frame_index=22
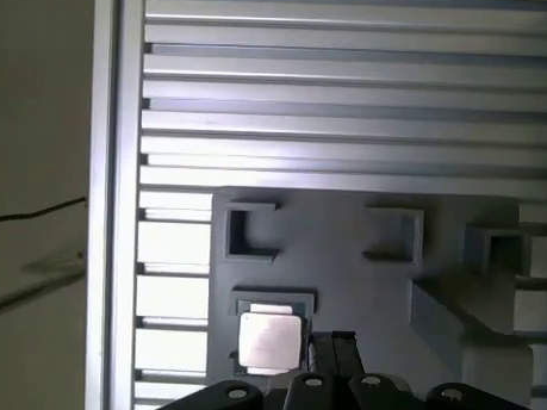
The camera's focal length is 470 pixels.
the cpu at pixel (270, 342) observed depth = 321 millimeters.
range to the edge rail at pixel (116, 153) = 350 millimeters.
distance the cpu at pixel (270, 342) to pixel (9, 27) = 1208 millimeters.
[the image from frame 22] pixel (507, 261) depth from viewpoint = 305 millimeters.
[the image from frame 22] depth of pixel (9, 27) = 1186 millimeters.
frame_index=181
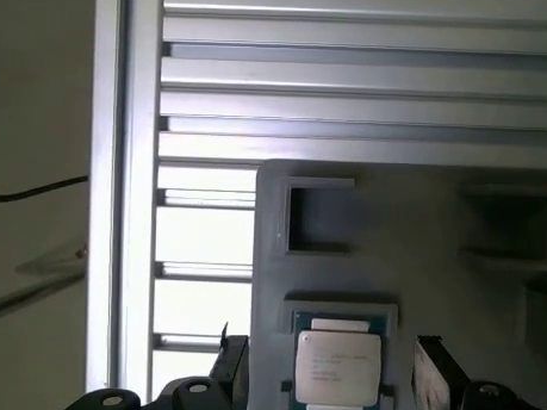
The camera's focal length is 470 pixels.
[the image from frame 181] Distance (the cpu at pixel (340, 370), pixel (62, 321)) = 1036 millimeters.
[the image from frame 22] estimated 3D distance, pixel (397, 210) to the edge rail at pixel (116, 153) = 205 millimeters.
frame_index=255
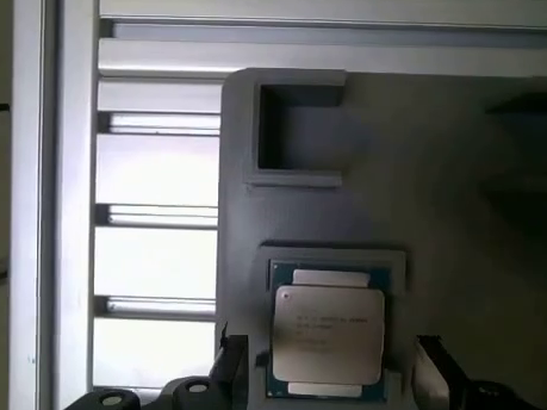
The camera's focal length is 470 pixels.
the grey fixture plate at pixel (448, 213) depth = 189 millimeters.
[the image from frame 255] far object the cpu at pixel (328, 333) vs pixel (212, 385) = The cpu at pixel (328, 333).
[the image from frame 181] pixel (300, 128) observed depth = 253 millimeters.
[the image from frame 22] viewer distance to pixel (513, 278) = 325 millimeters.
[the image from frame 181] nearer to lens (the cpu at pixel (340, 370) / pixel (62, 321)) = The cpu at pixel (340, 370).
